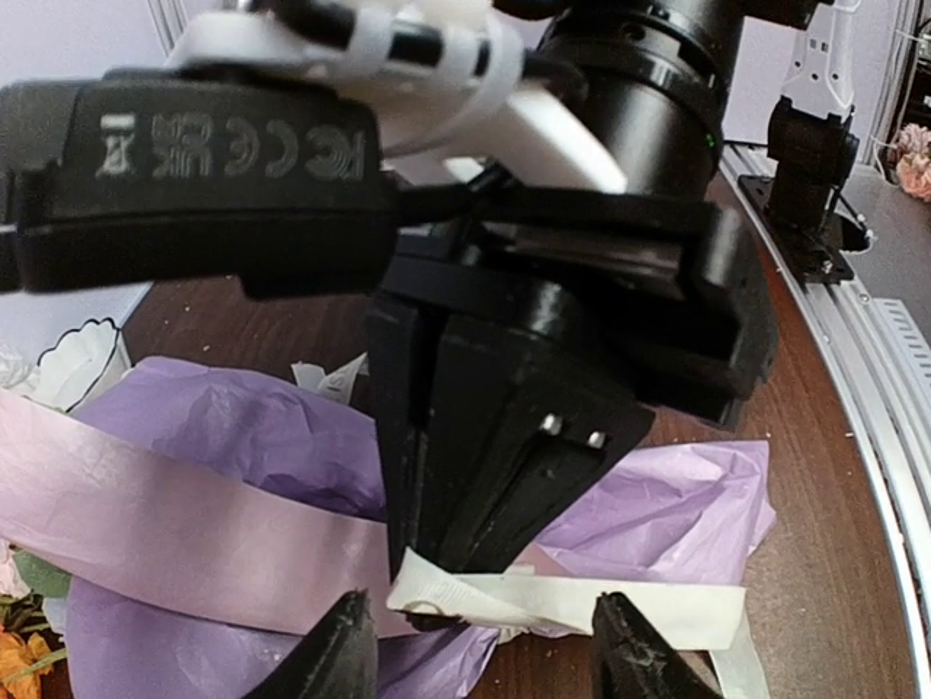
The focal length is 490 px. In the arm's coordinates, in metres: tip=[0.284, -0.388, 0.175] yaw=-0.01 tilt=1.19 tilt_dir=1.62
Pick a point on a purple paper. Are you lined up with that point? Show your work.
Purple paper: at (680, 513)
Spot straight below the gripper: (527, 691)
Gap right in the picture ~ 0.070 m
Gap up in the picture ~ 0.059 m
Picture right, in the arm's axes = (cos(yaw), sin(yaw)) = (cos(-0.01), sin(-0.01)) = (1.000, -0.010)
Picture up, in the arm's axes = (-sin(yaw), cos(yaw)) = (0.010, 1.000)
Move = gap right * picture right + gap up * picture up = 0.070 * (1.000, -0.010) + 0.059 * (0.010, 1.000) = (0.071, 0.058) m
Goal = tip + move = (0.284, -0.388) + (0.071, 0.058) = (0.355, -0.330) m
Length of the move = sqrt(0.071**2 + 0.058**2) = 0.092 m
Lined up (within 0.02 m)? 0.092 >= 0.02, so no
